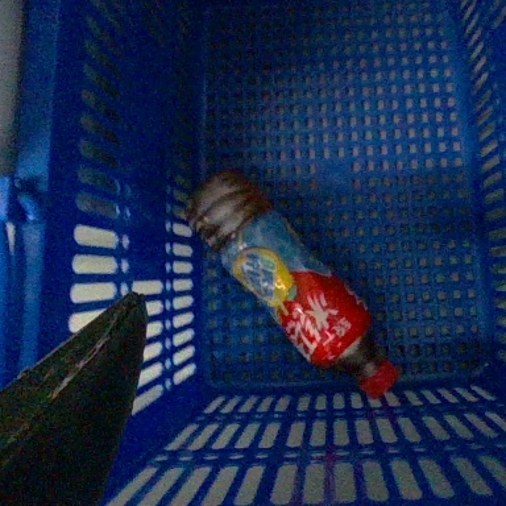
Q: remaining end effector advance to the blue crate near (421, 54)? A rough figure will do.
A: about 431 mm
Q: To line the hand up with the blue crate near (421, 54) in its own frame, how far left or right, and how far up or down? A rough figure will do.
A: 94 mm to the right, 65 mm down
